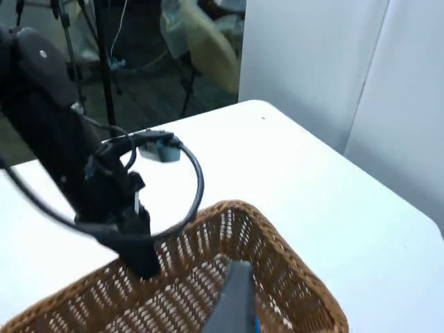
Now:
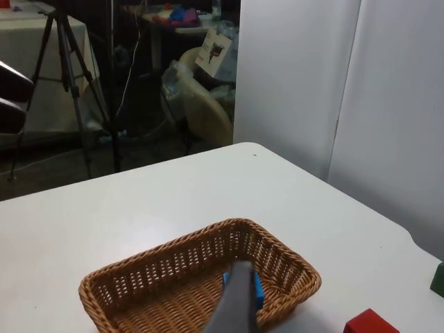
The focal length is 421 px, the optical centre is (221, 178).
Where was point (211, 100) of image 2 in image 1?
[217, 33]
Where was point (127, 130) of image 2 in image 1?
[126, 60]
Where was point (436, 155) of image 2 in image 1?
out of view
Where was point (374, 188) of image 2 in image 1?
[400, 166]
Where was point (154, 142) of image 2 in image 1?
[155, 74]
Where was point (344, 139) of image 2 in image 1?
[370, 105]
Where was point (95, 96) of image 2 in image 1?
[88, 22]
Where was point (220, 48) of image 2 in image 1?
out of view
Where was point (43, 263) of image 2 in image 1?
[11, 265]
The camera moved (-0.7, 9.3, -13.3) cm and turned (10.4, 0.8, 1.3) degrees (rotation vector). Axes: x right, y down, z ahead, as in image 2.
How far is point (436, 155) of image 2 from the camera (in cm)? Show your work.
Match in image 1: out of view, so can't triangulate
Depth by eye ≈ 78.7 cm
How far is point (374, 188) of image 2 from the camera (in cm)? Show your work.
Match in image 1: (400, 166)
Lens distortion: small
Corrected for the turn = (400, 166) rotated by (-10.4, -0.8, -1.3) degrees = (395, 239)
Parallax in y = 239 - 188 = 51 px
Pixels from centre = 239 - 178 = 61 px
Depth = (focal length * move down - pixels from centre * move ahead) / parallax = (421 * 9.3 - 61 * (-13.3)) / 51 = (3915.3 - (-811.3)) / 51 = 4726.6 / 51 = 92.7 cm
